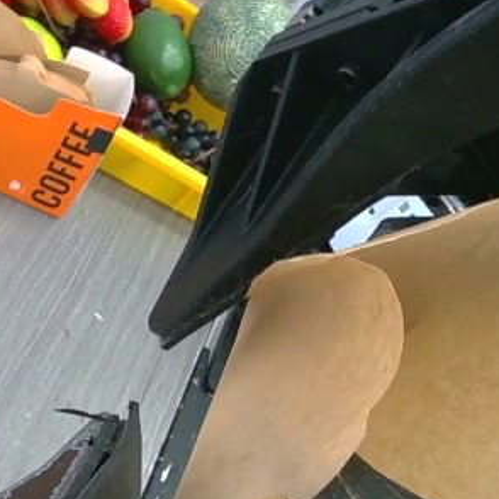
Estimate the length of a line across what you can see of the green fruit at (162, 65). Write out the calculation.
True size ≈ 8.2 cm
Endpoints: (137, 14), (177, 95)
Apparent size = √((177 − 137)² + (95 − 14)²) = 90 px
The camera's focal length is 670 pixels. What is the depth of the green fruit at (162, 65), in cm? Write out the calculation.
Depth = focal length × true size / apparent size = 670 × 8.2 / 90 = 61.0 cm
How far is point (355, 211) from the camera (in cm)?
14.6
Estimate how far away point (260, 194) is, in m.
0.164
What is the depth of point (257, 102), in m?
0.183
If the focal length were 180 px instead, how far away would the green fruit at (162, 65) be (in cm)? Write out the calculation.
Depth = focal length × true size / apparent size = 180 × 8.2 / 90 = 16.4 cm
